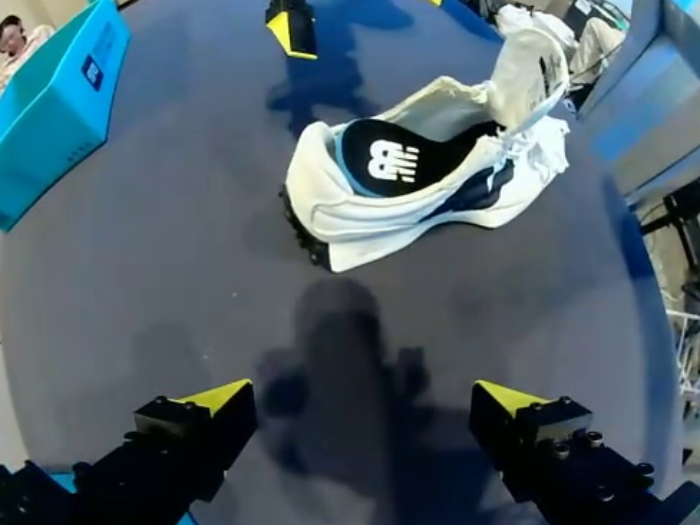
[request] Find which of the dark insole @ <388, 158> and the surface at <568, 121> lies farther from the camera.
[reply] The surface at <568, 121>
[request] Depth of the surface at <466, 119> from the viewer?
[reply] 21.5cm
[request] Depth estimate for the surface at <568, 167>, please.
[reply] 29.4cm
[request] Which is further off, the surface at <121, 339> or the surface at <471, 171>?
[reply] The surface at <121, 339>
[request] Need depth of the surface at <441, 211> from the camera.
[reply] 22.0cm
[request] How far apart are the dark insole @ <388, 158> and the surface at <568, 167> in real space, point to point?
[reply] 27.1cm
